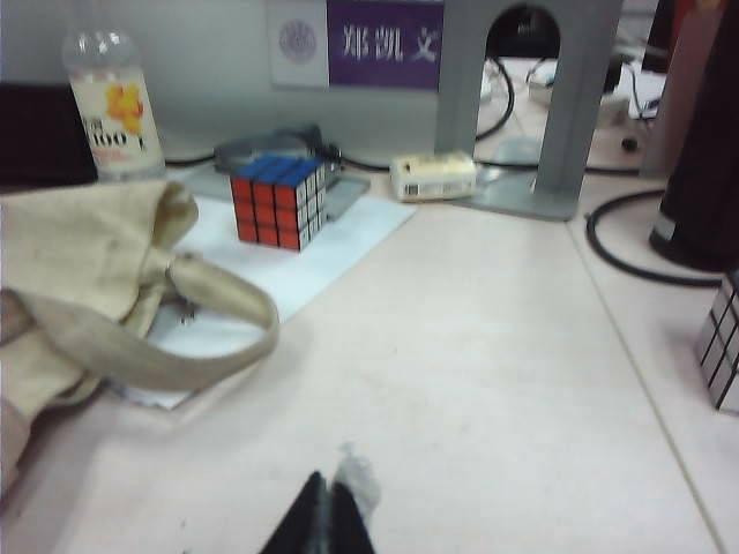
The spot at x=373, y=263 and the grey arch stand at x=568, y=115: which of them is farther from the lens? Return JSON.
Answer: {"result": "grey arch stand at x=568, y=115"}
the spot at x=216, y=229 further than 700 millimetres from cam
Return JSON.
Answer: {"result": false}
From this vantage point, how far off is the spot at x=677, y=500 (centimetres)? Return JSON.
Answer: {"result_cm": 24}
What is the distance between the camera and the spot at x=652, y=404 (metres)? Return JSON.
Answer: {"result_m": 0.29}
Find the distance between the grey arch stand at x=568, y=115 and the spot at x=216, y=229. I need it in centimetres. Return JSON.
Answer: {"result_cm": 33}
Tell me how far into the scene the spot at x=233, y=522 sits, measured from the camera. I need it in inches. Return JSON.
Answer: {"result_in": 9}
